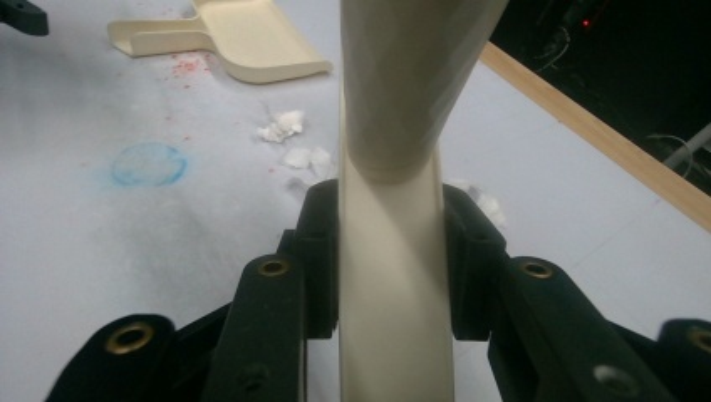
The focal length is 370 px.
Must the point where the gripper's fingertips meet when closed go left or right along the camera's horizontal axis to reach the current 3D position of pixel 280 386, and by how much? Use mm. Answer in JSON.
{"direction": "left", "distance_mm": 18}

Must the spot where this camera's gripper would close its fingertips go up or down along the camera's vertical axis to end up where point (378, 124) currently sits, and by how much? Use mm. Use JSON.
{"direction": "up", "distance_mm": 23}

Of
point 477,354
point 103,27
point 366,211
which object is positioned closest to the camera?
point 366,211

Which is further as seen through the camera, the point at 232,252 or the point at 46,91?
the point at 46,91

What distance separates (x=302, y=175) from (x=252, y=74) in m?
0.121

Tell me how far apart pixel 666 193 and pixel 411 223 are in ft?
1.388

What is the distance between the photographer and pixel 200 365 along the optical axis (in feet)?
0.208

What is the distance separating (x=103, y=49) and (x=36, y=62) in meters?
0.052

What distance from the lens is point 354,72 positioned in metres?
0.071

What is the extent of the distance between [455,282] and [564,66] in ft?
6.637

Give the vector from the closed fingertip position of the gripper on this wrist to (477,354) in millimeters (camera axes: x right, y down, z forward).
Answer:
(63, 84, 101)

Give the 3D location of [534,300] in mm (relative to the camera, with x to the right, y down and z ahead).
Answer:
(31, 17, 62)

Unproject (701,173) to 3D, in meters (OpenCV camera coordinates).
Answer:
(1.279, -0.101, 1.336)

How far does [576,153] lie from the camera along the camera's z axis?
14.29 inches

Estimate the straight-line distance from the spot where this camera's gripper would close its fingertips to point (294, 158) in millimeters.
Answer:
185

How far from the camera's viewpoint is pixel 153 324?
6.0cm

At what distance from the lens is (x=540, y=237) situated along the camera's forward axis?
0.928 feet

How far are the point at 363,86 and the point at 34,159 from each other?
281 mm

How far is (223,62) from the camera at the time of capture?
335 mm

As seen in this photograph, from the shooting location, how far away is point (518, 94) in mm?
418

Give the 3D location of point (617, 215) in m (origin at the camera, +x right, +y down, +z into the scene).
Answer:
(0.229, 0.013, 0.315)

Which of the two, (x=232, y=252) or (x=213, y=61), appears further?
(x=213, y=61)

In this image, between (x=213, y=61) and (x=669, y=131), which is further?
(x=669, y=131)

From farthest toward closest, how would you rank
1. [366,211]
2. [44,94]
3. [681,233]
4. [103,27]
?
[103,27] > [681,233] > [44,94] > [366,211]

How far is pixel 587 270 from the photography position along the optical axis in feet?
0.884

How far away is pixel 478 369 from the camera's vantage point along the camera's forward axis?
0.683 feet

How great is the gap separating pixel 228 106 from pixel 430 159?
26.4 cm
